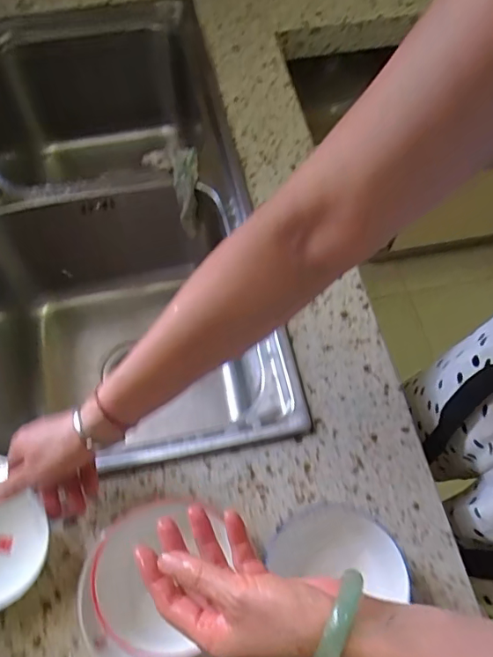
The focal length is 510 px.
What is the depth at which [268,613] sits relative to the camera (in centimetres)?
26.7

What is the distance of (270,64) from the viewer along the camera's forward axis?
32.71 inches

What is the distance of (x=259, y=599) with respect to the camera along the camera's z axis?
0.272 meters

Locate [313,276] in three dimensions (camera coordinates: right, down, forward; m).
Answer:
(0.048, -0.035, 0.376)

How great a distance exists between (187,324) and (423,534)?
12.85 inches

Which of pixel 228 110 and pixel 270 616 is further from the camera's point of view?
pixel 228 110

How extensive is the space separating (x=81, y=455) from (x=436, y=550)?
360 millimetres

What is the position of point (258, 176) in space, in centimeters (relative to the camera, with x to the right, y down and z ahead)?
(1.5, -19.9, 72.6)

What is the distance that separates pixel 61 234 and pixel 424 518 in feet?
1.975

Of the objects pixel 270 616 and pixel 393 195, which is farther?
pixel 393 195

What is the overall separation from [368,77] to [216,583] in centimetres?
111.1

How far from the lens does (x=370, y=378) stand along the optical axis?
22.88 inches

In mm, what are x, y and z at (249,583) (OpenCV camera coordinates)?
(2, 151, 282)

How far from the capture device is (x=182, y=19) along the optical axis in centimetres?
92.5

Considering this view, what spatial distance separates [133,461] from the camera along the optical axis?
0.527 m

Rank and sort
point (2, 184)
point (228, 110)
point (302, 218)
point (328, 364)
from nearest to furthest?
point (302, 218) → point (328, 364) → point (2, 184) → point (228, 110)

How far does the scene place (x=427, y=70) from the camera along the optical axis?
11.16 inches

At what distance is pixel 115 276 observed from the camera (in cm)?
83.0

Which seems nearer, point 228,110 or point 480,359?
point 480,359

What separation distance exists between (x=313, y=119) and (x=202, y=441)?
0.861m

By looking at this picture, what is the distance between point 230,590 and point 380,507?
0.898 ft

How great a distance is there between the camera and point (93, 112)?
104.9 centimetres

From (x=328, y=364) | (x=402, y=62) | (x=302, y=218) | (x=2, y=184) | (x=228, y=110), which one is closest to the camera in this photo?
(x=402, y=62)
